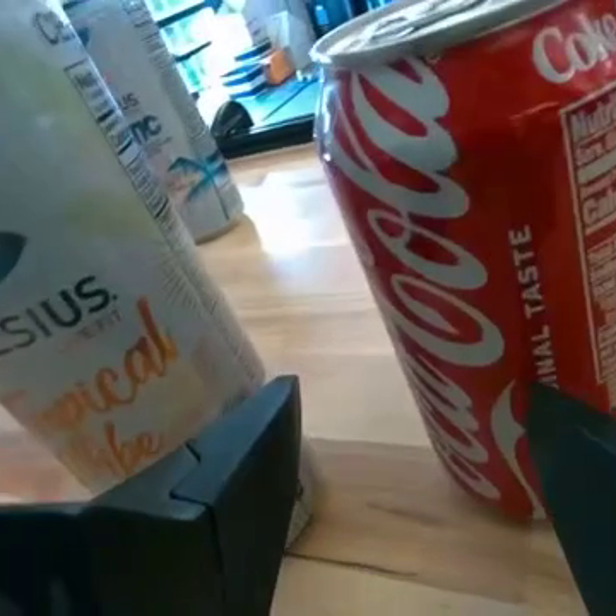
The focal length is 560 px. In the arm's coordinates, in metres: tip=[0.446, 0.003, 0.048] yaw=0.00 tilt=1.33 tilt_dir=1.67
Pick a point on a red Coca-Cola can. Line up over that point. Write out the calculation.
Red Coca-Cola can: at (485, 127)
Going straight down, the gripper lands at: (502, 563)
Gap right in the picture: about 0.025 m (measured parallel to the ground, though from here the point appears left of the landing spot)
Gap up in the picture: about 0.007 m
Picture right, in the arm's axes = (cos(yaw), sin(yaw)) = (cos(0.00), sin(0.00)) = (1.000, 0.000)
Picture up, in the arm's axes = (-sin(yaw), cos(yaw)) = (0.000, 1.000)
Move = gap right * picture right + gap up * picture up = 0.025 * (1.000, 0.000) + 0.007 * (0.000, 1.000) = (0.025, 0.007) m
Target = tip + move = (0.446, 0.003) + (0.025, 0.007) = (0.471, 0.010) m
Length of the move = sqrt(0.025^2 + 0.007^2) = 0.026 m
Already lined up (within 0.02 m)? 0.026 >= 0.02, so no
